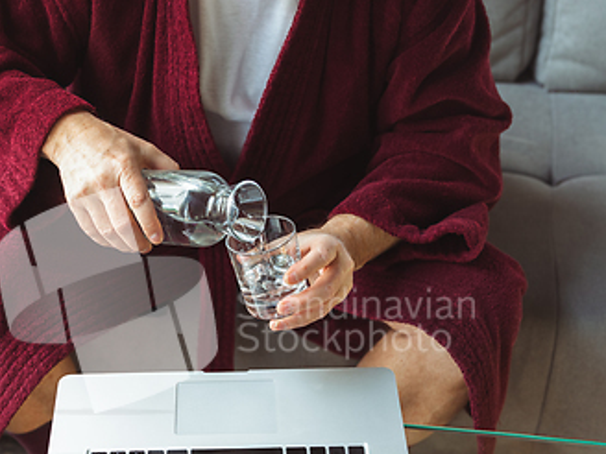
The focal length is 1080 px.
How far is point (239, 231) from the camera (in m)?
1.03
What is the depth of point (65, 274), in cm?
119.0
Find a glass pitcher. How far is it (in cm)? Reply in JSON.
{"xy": [206, 207], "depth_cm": 105.1}
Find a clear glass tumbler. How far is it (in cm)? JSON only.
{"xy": [266, 266], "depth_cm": 102.1}
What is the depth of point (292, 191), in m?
1.28
